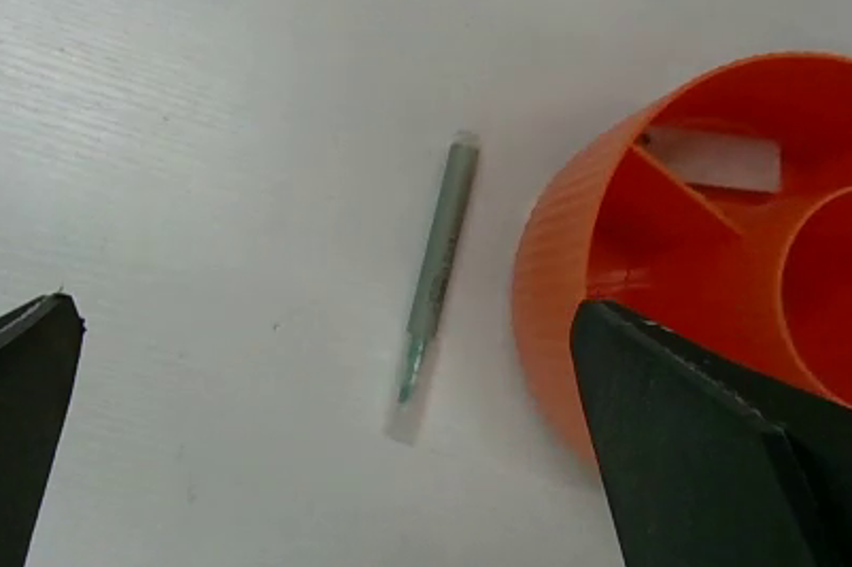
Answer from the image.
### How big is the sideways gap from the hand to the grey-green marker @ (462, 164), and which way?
54 millimeters right.

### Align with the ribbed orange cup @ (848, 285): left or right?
Right.

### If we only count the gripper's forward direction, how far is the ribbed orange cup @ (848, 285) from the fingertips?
64 millimeters.

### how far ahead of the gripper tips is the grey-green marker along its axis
141 millimeters.

